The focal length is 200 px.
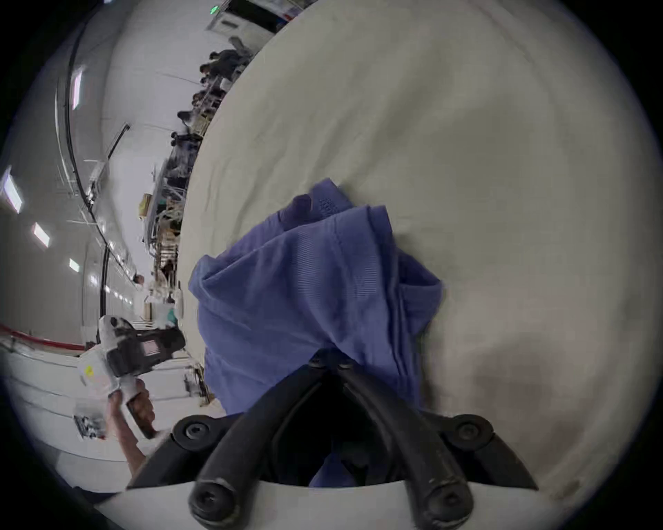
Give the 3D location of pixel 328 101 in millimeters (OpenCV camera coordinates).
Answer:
(-2, -144, 133)

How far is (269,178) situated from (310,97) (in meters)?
0.10

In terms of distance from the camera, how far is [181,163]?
179.60 inches

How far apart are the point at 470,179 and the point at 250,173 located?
0.24 metres

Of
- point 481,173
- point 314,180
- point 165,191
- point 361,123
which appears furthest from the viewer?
point 165,191

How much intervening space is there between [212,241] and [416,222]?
35.1 cm

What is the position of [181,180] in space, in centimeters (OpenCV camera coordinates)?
(-586.3, -330.0, 572.2)

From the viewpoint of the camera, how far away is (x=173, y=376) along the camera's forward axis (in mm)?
1255

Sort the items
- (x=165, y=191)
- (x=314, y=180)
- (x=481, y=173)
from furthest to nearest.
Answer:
1. (x=165, y=191)
2. (x=314, y=180)
3. (x=481, y=173)

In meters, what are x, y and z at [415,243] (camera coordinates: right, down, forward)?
(0.042, -0.011, 0.091)

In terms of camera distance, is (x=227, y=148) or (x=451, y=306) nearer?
(x=451, y=306)

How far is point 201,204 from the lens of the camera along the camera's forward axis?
0.46 m

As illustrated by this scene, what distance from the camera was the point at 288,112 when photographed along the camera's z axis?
0.18m

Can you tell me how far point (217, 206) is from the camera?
32.0 centimetres

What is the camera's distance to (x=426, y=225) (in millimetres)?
87

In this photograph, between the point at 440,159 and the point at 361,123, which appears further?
the point at 361,123

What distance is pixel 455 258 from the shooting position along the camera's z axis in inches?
3.08

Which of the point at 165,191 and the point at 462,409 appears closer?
the point at 462,409

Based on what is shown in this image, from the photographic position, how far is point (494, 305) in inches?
2.61

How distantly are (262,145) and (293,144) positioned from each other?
8.1 centimetres

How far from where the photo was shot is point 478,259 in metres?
0.07

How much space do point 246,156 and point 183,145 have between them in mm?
6216

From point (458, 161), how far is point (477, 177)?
1.3 centimetres
